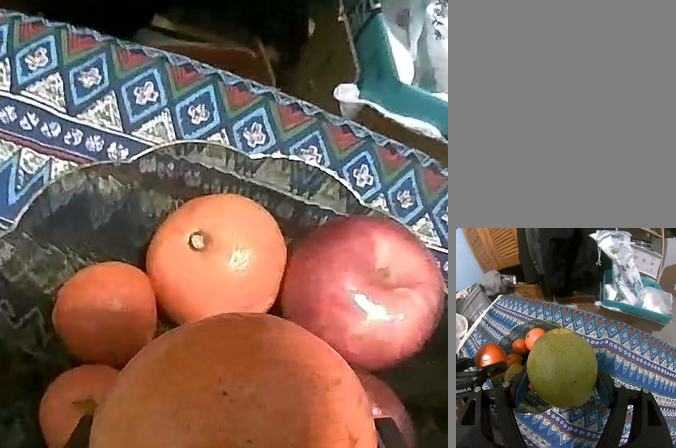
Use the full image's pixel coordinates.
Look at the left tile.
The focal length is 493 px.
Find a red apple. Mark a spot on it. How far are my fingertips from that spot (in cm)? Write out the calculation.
Where the fingertips would meet: at (232, 424), depth ≈ 13.1 cm
Red apple: at (362, 293), depth ≈ 19.3 cm
Ahead = object depth − fingertip depth = 19.3 − 13.1 = 6.2 cm
Right of the fingertips ≈ 5.2 cm
Down from the fingertips ≈ -3.6 cm
Straight-line distance = √(ahead² + right² + down²) = √(6.2² + 5.2² + (-3.6)²) = 8.9 cm
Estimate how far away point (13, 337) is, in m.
0.21
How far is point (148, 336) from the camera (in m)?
0.20
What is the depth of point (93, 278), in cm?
19.7
